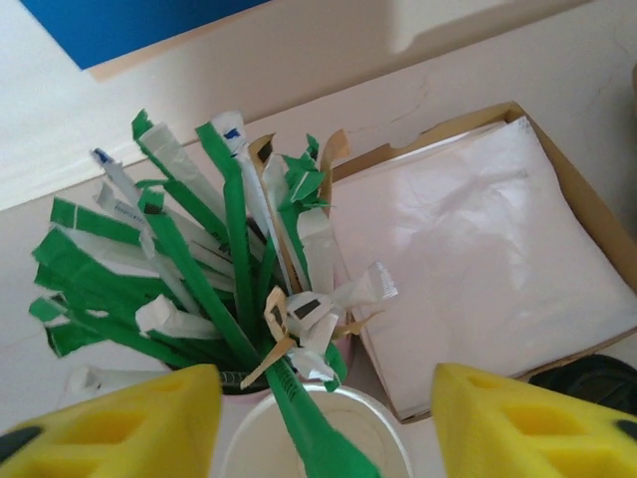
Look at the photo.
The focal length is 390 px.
> Tell me the distance from the viewpoint to the spot at pixel <116, 364>.
36.6 cm
> I'm wondering how far the spot at pixel <605, 23> is from the spot at pixel <560, 419>.
53.7 cm
> Estimate the distance from the camera to the spot at pixel <605, 23>.
43.7 cm
> Guess how far the spot at pixel <437, 392> is from the lens.
9.1 cm
> For my depth test, please say which of the spot at pixel <399, 224> and the spot at pixel <560, 419> is the farther object.
the spot at pixel <399, 224>
> Range to the spot at pixel <403, 52>?
44.7 cm
> camera to the spot at pixel <134, 108> distance pls
39.7 cm
> how far apart the spot at pixel <134, 108> and the spot at pixel <403, 52>
30.1 cm
